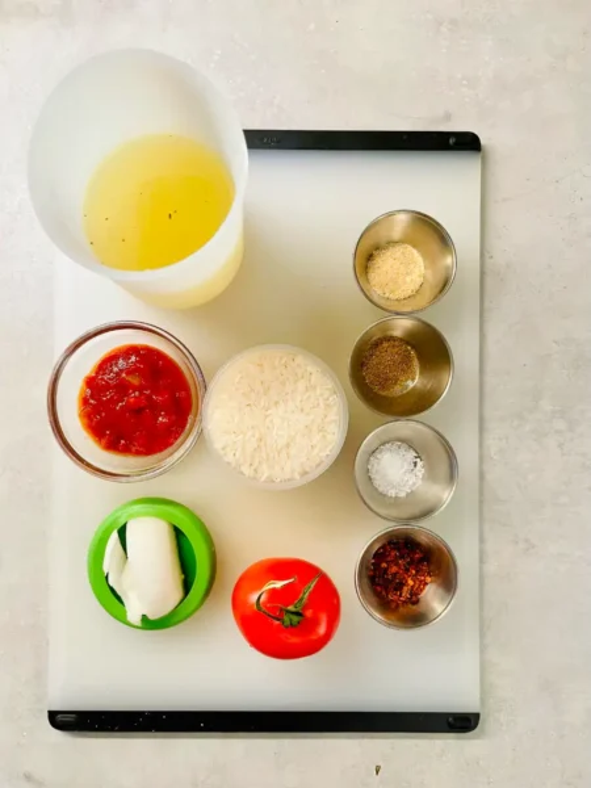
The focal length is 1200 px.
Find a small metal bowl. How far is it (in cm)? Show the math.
Location: (430, 595)
Endpoints: (378, 623), (440, 537)
Span in pixels = √((440 − 378)² + (623 − 537)²) = 106 px
True span ≈ 6.5 cm
Distance from the camera = focal length × true span ÷ span in pixels = 1200 × 6.5 ÷ 106 = 73.6 cm
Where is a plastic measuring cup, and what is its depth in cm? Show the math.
Location: (124, 118)
Endpoints: (89, 61), (197, 302)
Span in pixels = √((197 − 89)² + (302 − 61)²) = 264 px
True span ≈ 14.9 cm
Distance from the camera = focal length × true span ÷ span in pixels = 1200 × 14.9 ÷ 264 = 67.7 cm
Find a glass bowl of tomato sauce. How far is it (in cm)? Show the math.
Location: (126, 401)
Endpoints: (109, 480), (142, 323)
Span in pixels = √((142 − 109)² + (480 − 323)²) = 160 px
True span ≈ 9.7 cm
Distance from the camera = focal length × true span ÷ span in pixels = 1200 × 9.7 ÷ 160 = 72.8 cm
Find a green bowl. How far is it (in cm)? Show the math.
Location: (188, 558)
Endpoints: (88, 554), (214, 561)
Span in pixels = √((214 − 88)² + (561 − 554)²) = 126 px
True span ≈ 7.8 cm
Distance from the camera = focal length × true span ÷ span in pixels = 1200 × 7.8 ÷ 126 = 74.3 cm
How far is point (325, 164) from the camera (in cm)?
76.3
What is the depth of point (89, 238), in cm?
69.6
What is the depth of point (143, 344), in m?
0.738
